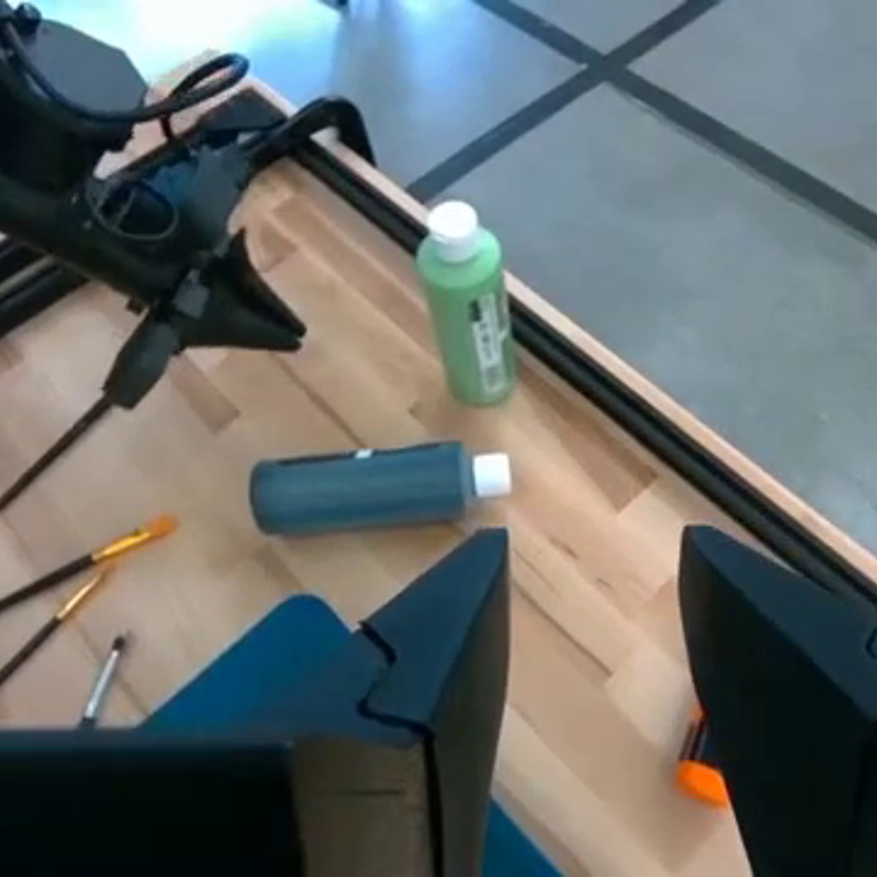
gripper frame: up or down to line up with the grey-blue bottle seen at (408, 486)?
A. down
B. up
A.
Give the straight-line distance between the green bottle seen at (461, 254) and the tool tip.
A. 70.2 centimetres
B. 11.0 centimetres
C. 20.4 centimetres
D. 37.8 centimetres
D.
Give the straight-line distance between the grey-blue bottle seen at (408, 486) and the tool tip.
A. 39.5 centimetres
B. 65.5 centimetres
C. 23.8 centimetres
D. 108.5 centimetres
A.
